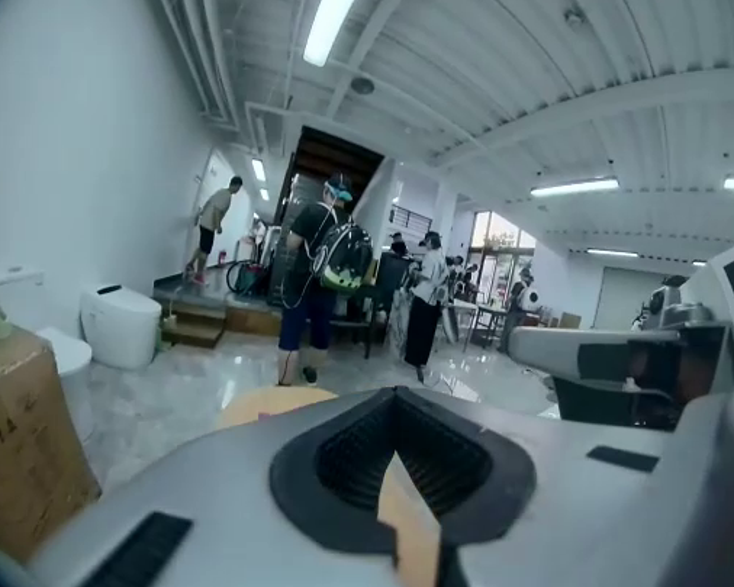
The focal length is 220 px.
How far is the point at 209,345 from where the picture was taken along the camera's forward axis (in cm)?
182.0

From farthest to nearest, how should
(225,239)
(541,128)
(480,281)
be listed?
(480,281), (225,239), (541,128)

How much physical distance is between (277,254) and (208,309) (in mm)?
999

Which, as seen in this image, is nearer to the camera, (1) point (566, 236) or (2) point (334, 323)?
(2) point (334, 323)

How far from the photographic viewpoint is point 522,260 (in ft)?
14.20

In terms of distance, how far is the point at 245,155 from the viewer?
3.43 metres

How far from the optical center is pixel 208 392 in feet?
4.26

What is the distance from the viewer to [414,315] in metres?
2.37

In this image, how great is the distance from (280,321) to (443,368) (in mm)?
2005

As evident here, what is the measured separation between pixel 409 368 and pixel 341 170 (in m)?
3.03

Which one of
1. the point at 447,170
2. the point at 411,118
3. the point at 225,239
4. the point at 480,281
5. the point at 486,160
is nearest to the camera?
the point at 411,118

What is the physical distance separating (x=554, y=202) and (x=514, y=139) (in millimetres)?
2009

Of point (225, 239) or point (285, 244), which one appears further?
point (225, 239)

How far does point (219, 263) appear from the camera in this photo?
3785mm

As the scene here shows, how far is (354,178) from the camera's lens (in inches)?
130.42

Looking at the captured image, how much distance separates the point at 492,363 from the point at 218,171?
216.97 inches

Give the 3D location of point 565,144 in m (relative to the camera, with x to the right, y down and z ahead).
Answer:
(2.124, -1.638, 1.528)

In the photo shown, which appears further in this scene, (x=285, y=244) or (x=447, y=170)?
(x=447, y=170)

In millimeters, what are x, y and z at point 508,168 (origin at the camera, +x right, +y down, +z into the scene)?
(1964, -1767, 2448)

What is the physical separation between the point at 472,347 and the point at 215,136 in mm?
5444

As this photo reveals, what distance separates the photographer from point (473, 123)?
1869mm

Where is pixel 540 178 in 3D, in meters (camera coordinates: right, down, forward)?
(2.475, -1.661, 2.368)

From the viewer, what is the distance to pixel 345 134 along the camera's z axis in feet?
7.91
